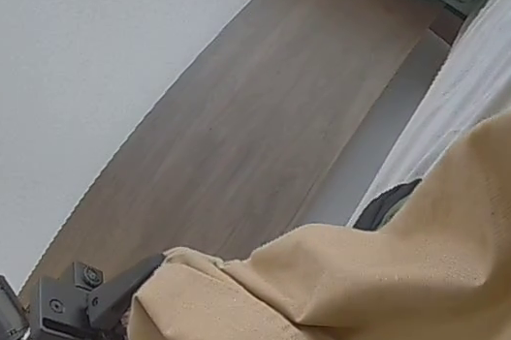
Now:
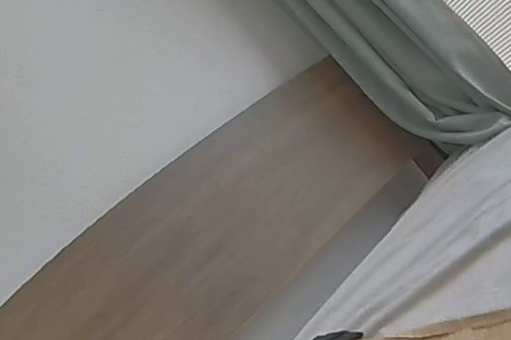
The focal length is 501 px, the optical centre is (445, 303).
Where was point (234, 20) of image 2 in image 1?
out of view
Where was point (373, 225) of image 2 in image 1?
[404, 100]
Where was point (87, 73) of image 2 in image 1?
[72, 14]
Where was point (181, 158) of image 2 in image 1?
[189, 71]
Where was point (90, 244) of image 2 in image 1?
[115, 178]
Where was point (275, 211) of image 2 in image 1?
[299, 103]
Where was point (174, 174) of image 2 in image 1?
[184, 89]
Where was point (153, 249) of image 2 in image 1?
[181, 168]
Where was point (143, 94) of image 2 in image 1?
[134, 20]
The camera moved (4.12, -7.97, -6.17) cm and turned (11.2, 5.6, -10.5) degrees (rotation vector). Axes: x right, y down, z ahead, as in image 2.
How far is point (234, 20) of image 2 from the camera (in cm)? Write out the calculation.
Match in image 1: out of view, so can't triangulate
Depth by eye ≈ 124.2 cm
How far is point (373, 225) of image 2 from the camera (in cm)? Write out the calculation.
Match in image 1: (404, 100)
Lens distortion: too large to triangulate
Depth by eye ≈ 133.6 cm
